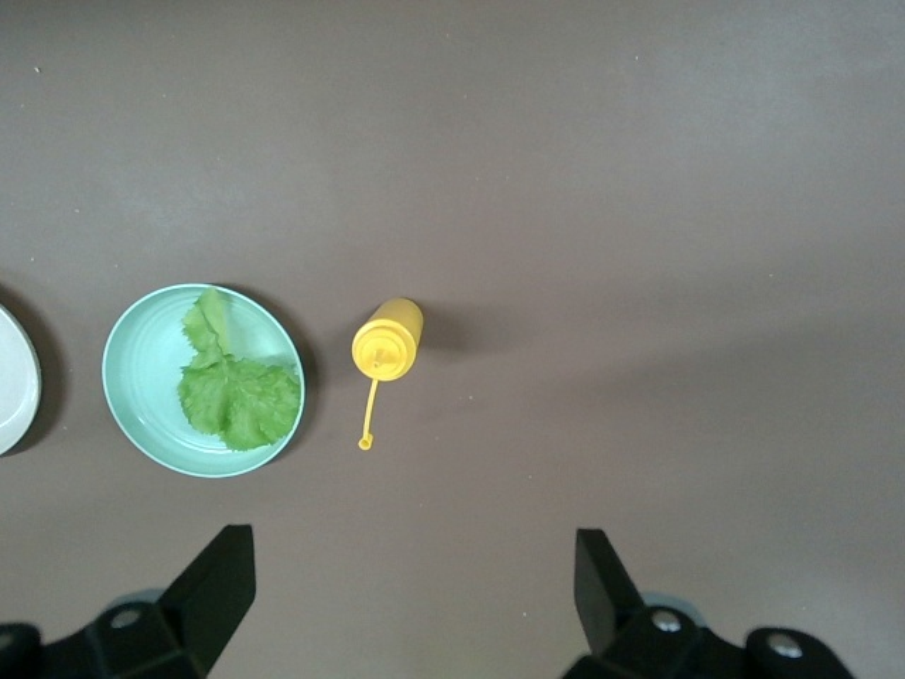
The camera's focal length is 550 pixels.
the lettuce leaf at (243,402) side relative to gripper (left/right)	left
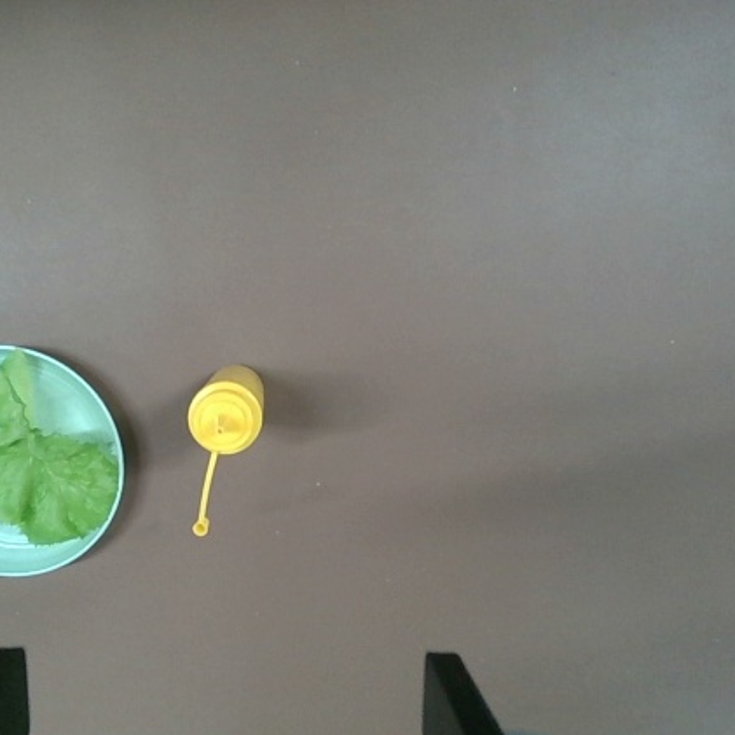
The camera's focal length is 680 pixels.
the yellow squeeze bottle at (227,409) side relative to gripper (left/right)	left
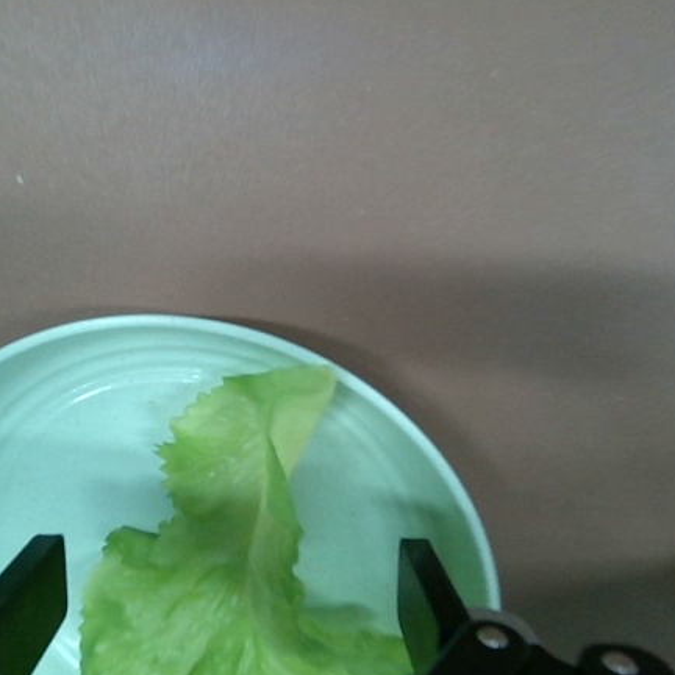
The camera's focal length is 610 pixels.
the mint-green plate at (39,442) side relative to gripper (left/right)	left
